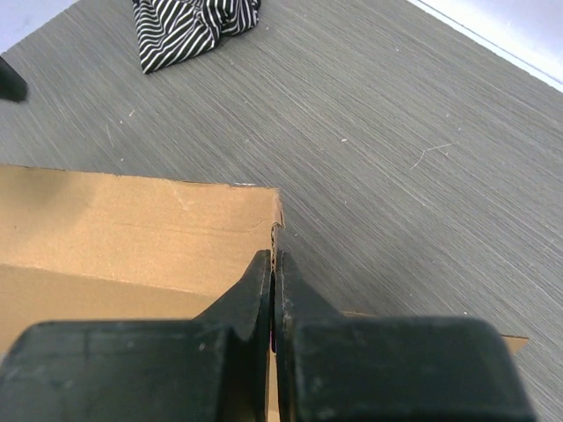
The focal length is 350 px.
Report the depth value at the point at (332,246). Answer in centimetres.
Answer: Its depth is about 35.4 centimeters.
Report the depth value at the point at (350,86). Answer in centimetres.
Answer: Its depth is about 41.8 centimeters.
Report the depth value at the point at (295,250). Answer in centimetres.
Answer: Its depth is about 35.7 centimeters.
Report the depth value at the point at (386,38). Answer in centimetres.
Answer: Its depth is about 43.6 centimeters.
Report the depth value at the point at (355,322). Answer in centimetres.
Answer: Its depth is about 3.4 centimeters.
Report the depth value at the point at (486,286). Answer in centimetres.
Answer: Its depth is about 32.5 centimeters.
